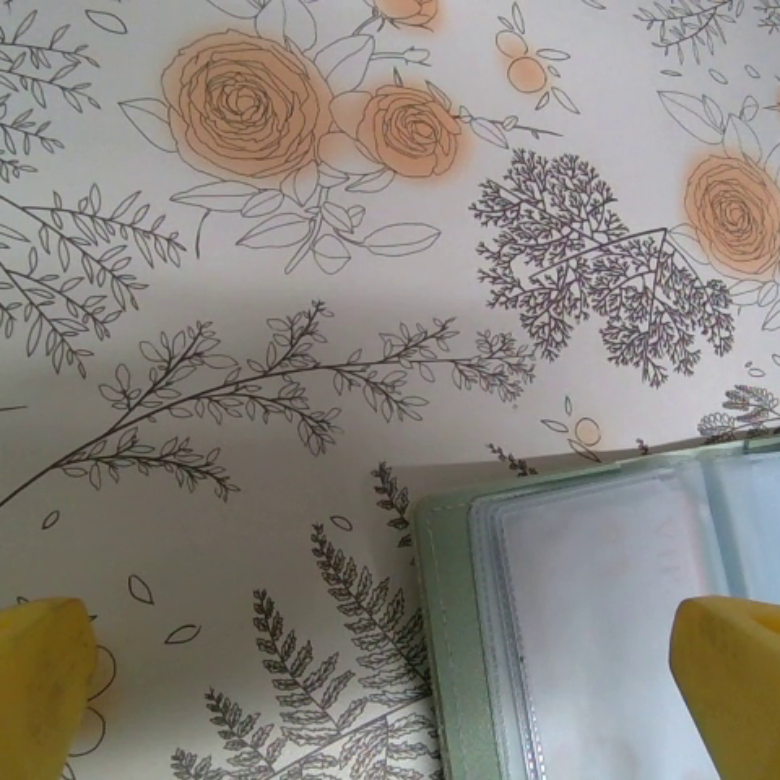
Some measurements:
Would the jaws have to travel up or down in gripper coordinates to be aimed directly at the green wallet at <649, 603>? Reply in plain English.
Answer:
Move down.
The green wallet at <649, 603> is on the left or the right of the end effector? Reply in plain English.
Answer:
Right.
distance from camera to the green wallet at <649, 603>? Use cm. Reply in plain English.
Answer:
The depth is 15.1 centimeters.
